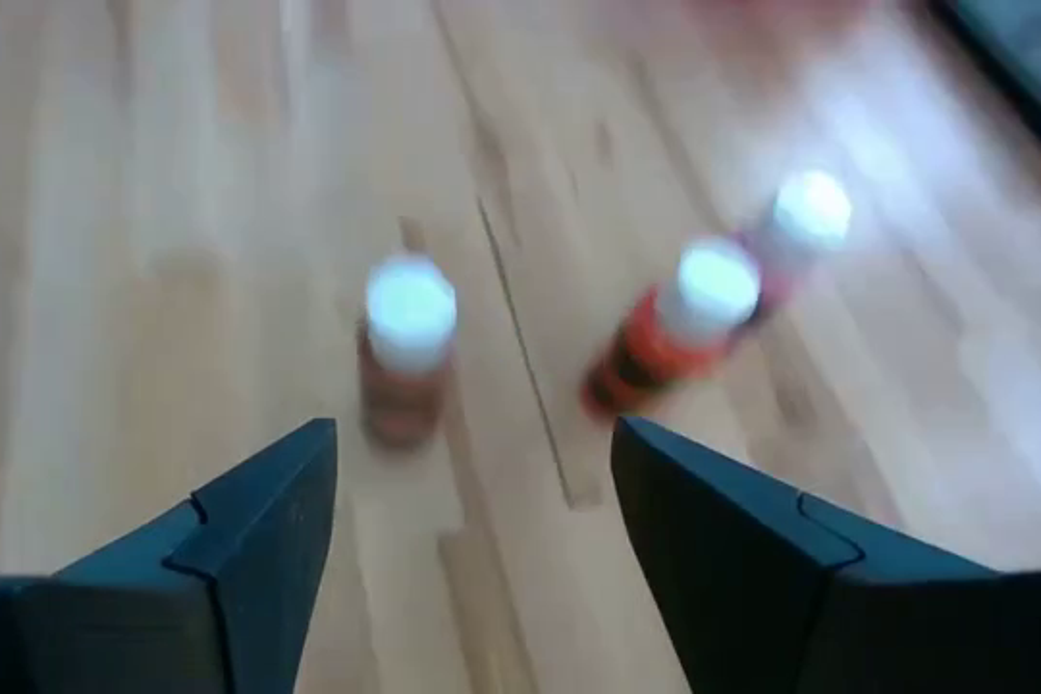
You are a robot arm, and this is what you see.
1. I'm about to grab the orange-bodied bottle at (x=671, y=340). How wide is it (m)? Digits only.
0.034
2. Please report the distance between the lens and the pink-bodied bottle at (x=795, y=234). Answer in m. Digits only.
0.212
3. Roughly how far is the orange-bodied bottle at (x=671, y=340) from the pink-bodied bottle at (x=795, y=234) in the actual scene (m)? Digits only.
0.056
